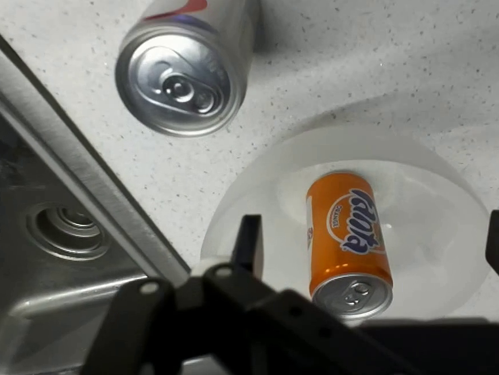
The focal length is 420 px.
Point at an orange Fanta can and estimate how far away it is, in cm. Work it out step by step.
Position in the image: (347, 238)
Opposite edges: (308, 247), (384, 244)
Apparent size = √((384 - 308)² + (247 - 244)²) = 76 px
Real size ≈ 5.3 cm
Depth = focal length · real size / apparent size = 420 · 5.3 / 76 = 29.3 cm
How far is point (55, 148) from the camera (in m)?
0.325
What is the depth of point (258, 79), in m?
0.292
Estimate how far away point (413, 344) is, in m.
0.089
